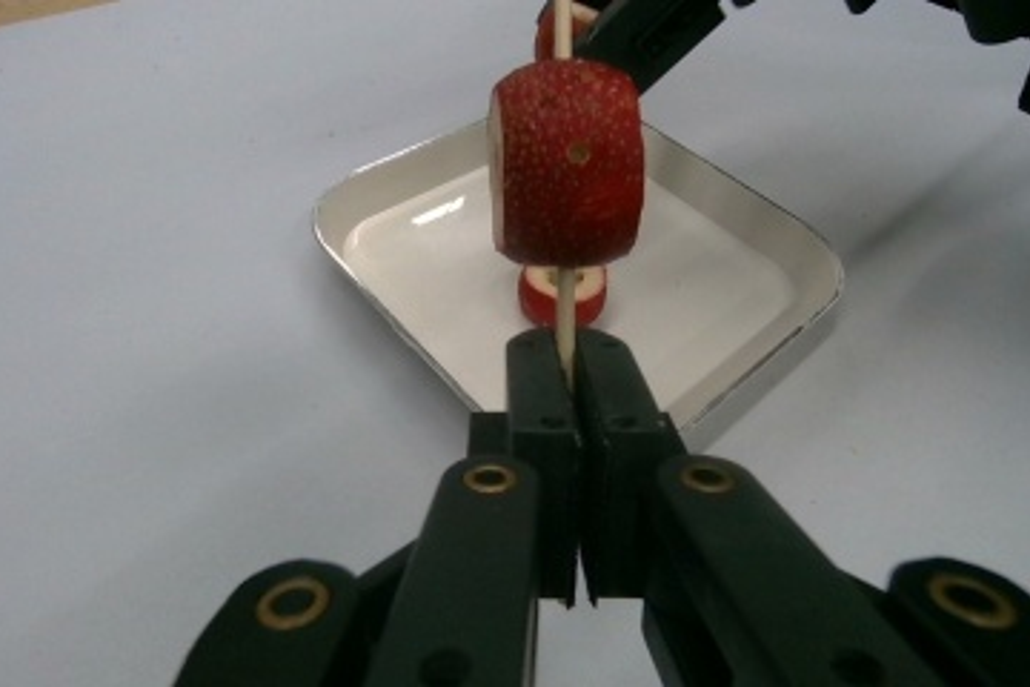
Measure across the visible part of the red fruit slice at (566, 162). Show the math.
Actual size ≈ 2.8 cm
Edges: (566, 61), (566, 264)
Apparent size = 264 - 61 = 203 px
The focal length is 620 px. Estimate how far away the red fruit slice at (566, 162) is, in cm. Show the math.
Distance = focal length × actual size / apparent size = 620 × 2.8 / 203 = 8.6 cm
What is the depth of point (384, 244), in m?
0.234
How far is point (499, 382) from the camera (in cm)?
19.8
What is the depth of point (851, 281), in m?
0.243
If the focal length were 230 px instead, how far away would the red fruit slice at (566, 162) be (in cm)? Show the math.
Distance = focal length × actual size / apparent size = 230 × 2.8 / 203 = 3.2 cm
